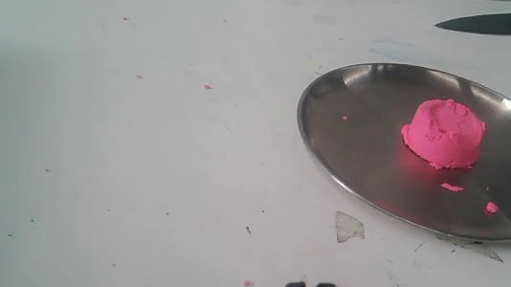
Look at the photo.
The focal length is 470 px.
(1) If the dough seen at x=442, y=131 had to go to where the plate seen at x=334, y=142 is, what would the move be in the camera's left/right, up/down and forward/back directions? No need to be exact.
Solution: left 4 inches, then down 0 inches, then forward 0 inches
(2) Is the dough too wide to go between the gripper's fingers at their full opening of 7 inches? Write 1 for yes and 0 for no.
Solution: 0
